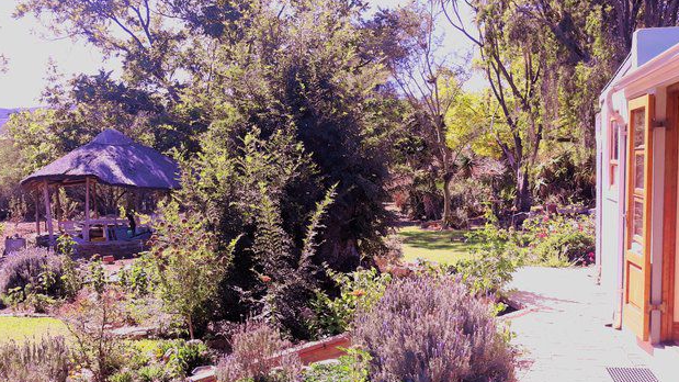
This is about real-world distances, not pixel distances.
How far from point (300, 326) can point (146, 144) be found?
17.9 meters

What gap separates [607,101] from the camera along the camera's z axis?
6.59 metres

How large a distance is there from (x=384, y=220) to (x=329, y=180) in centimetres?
108

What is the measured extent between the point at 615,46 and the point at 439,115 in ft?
26.5

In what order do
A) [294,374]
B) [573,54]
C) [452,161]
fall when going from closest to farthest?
[294,374]
[573,54]
[452,161]

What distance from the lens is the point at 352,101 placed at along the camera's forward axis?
8262 mm

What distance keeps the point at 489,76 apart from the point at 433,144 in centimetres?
346

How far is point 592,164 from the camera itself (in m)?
19.2

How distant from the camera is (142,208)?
24.1 metres

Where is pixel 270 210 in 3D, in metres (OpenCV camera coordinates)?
(-0.79, 0.22, 6.37)

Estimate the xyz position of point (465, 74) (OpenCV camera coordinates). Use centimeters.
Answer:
(519, -481, 2325)

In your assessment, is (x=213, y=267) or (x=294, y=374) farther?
(x=213, y=267)

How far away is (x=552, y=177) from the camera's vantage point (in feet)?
72.3

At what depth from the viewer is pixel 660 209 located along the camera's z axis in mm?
5043

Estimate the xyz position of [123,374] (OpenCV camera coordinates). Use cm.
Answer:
(-191, 163, 488)

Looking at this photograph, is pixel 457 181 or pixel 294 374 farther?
pixel 457 181

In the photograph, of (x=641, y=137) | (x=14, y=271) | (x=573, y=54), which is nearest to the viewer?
(x=641, y=137)

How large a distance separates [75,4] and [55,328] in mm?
17214

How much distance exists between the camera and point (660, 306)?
201 inches

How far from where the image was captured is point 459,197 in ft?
74.0

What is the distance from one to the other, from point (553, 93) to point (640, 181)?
43.4 feet

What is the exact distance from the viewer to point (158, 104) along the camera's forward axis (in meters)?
20.5

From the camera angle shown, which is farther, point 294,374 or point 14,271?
point 14,271
